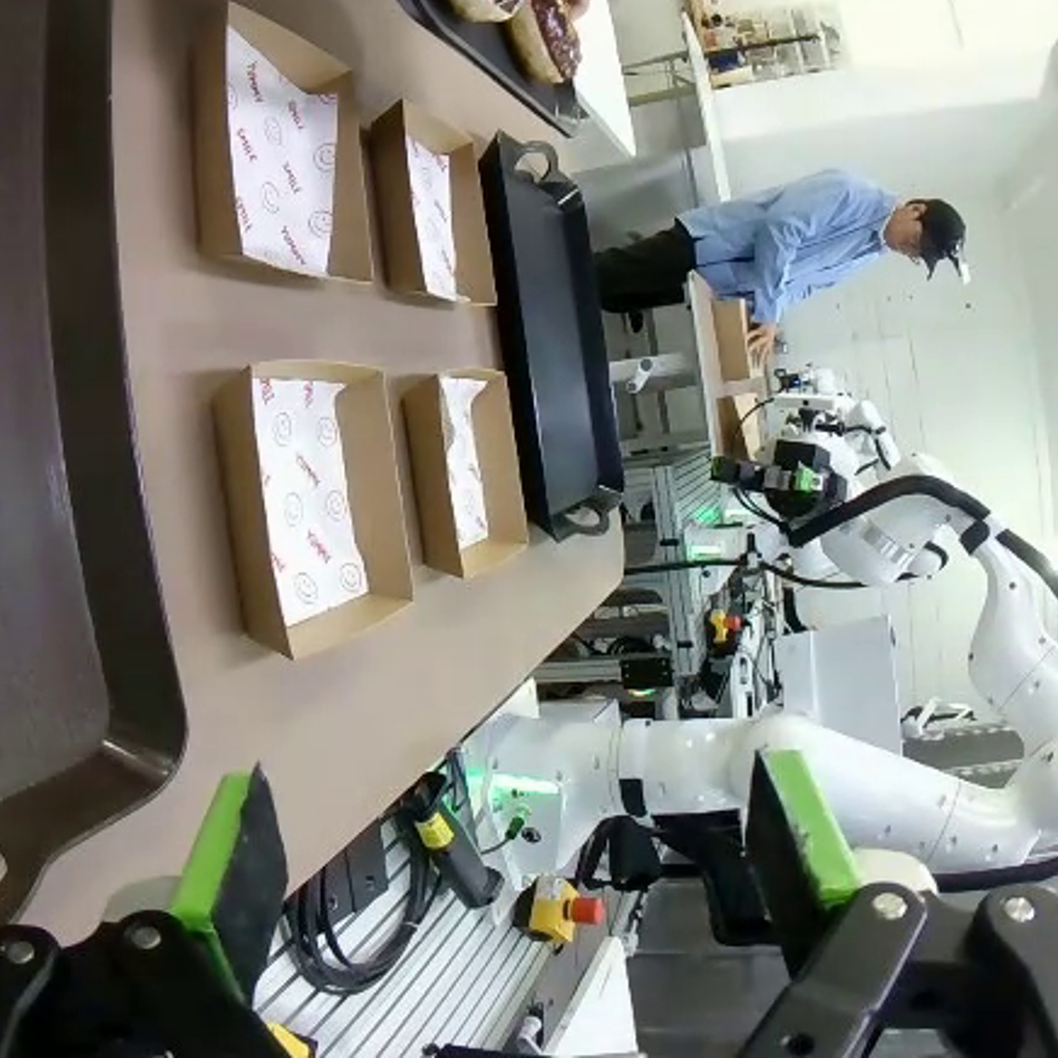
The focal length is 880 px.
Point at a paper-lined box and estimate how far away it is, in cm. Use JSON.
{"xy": [299, 510], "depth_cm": 47.5}
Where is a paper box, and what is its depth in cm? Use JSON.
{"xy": [277, 161], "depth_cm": 47.3}
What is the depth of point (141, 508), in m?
0.327
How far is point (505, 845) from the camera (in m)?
0.958
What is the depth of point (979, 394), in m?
4.109
